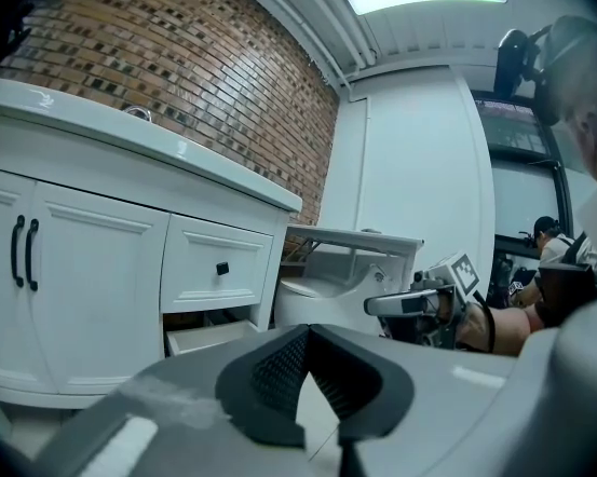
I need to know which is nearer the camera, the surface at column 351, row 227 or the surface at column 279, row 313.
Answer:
the surface at column 279, row 313
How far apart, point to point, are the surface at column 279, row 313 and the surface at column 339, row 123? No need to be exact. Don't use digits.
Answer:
one hundred eighty-six centimetres
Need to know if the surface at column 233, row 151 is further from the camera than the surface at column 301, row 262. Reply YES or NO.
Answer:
NO
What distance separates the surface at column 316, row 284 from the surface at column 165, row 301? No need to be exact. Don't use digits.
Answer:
seventy-five centimetres
